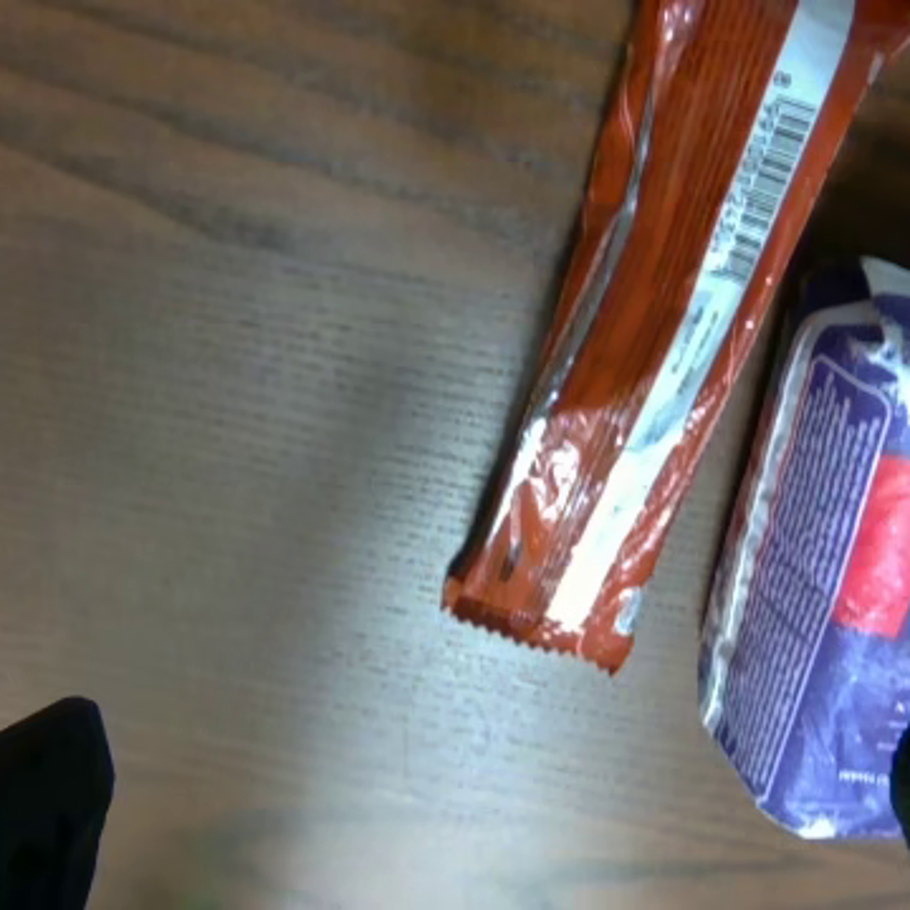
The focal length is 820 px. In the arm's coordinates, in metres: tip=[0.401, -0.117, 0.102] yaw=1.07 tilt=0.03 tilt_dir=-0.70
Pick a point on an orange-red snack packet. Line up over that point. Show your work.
Orange-red snack packet: at (749, 74)
Going straight down, the gripper lands at: (500, 372)
Offset right in the picture ~ 0.041 m
Offset up in the picture ~ 0.068 m
Picture right, in the arm's axes = (cos(yaw), sin(yaw)) = (cos(1.07), sin(1.07)) = (0.480, 0.877)
Picture up, in the arm's axes = (-sin(yaw), cos(yaw)) = (-0.877, 0.480)
Move = offset right * picture right + offset up * picture up = 0.041 * (0.480, 0.877) + 0.068 * (-0.877, 0.480) = (-0.040, 0.069) m
Goal = tip + move = (0.401, -0.117) + (-0.040, 0.069) = (0.361, -0.048) m
Distance to move = sqrt((-0.040)**2 + 0.069**2) = 0.080 m
Lined up before moving (within 0.02 m)? 0.080 >= 0.02, so no
